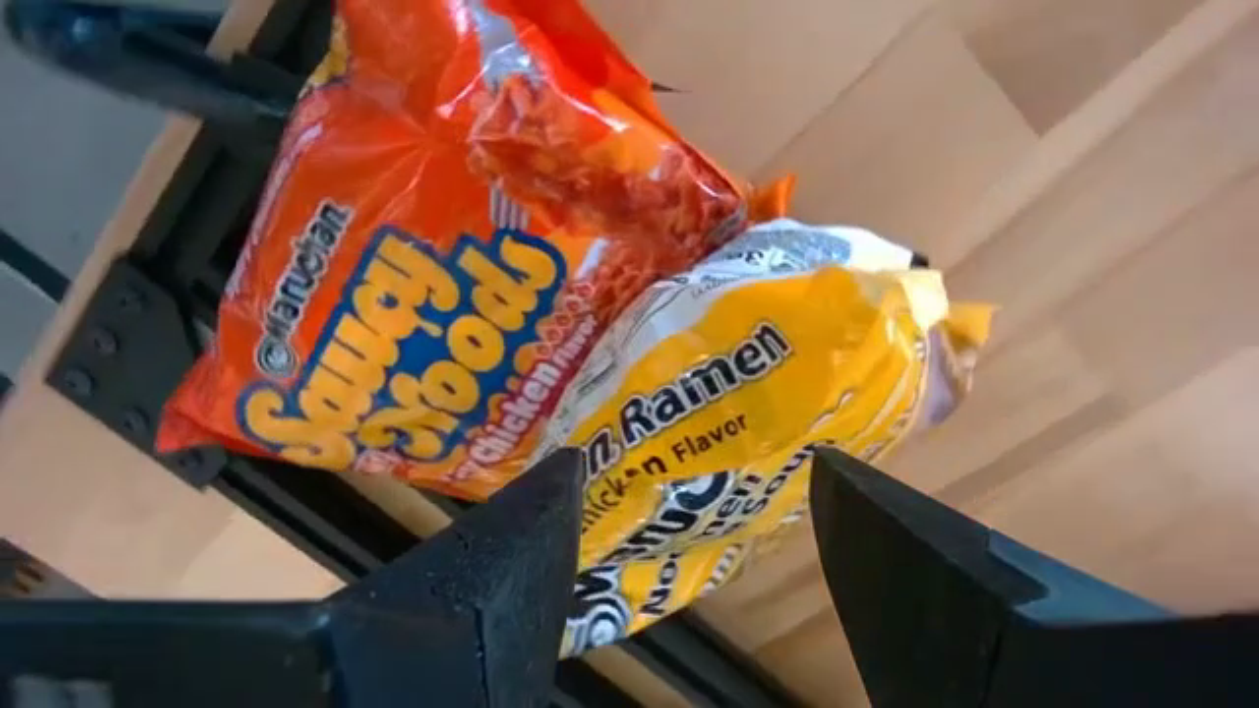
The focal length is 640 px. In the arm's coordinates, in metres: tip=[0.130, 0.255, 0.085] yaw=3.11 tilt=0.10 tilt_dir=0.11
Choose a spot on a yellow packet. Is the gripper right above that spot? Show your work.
Yellow packet: at (766, 425)
Going straight down, the gripper lands at: (695, 430)
Error right in the picture ≈ 0.013 m
Error up in the picture ≈ 0.002 m
Picture right, in the arm's axes = (cos(yaw), sin(yaw)) = (cos(3.11), sin(3.11)) = (-1.000, 0.032)
Picture up, in the arm's axes = (-sin(yaw), cos(yaw)) = (-0.032, -1.000)
Move = error right × picture right + error up × picture up = 0.013 × (-1.000, 0.032) + 0.002 × (-0.032, -1.000) = (-0.013, -0.002) m
New position = tip + move = (0.130, 0.255) + (-0.013, -0.002) = (0.117, 0.253) m
Length of the move = √((-0.013)² + (-0.002)²) = 0.013 m
Lined up (within 0.02 m)? 0.013 < 0.02, so yes
